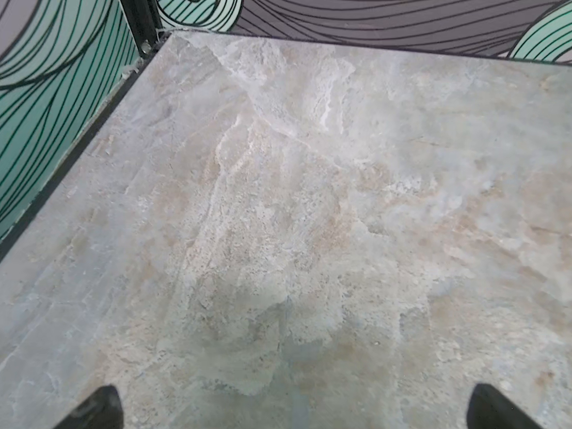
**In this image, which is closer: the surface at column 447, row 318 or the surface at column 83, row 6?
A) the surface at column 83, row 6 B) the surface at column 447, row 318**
B

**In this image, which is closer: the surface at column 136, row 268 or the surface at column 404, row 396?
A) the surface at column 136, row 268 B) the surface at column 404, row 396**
B

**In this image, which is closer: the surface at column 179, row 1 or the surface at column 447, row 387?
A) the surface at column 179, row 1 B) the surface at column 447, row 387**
B

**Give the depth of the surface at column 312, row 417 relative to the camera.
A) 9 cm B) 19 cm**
B

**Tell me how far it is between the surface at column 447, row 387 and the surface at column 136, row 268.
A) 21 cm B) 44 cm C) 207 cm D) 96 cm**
A

